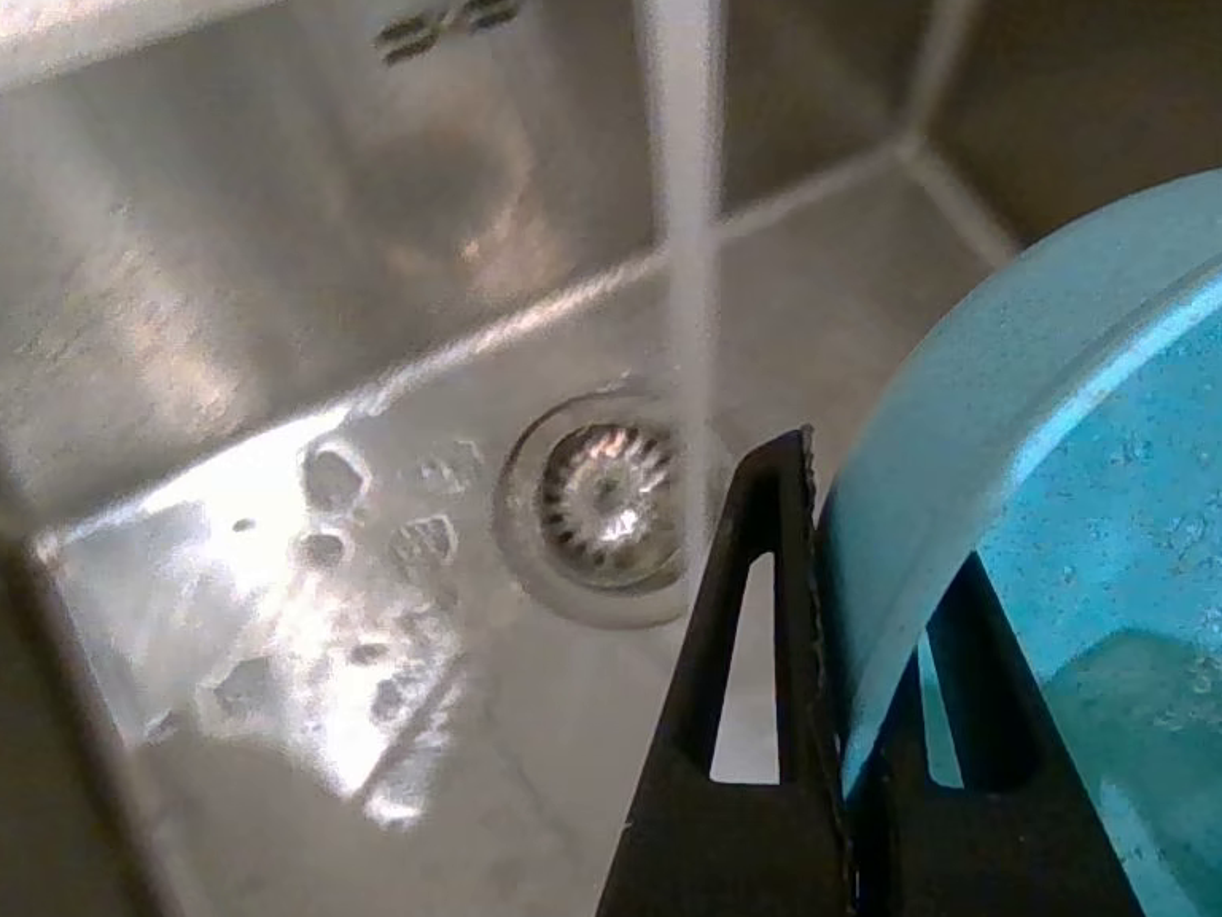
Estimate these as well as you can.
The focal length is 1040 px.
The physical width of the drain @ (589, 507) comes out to 3.3 inches.
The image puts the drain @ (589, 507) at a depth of 18.3 inches.
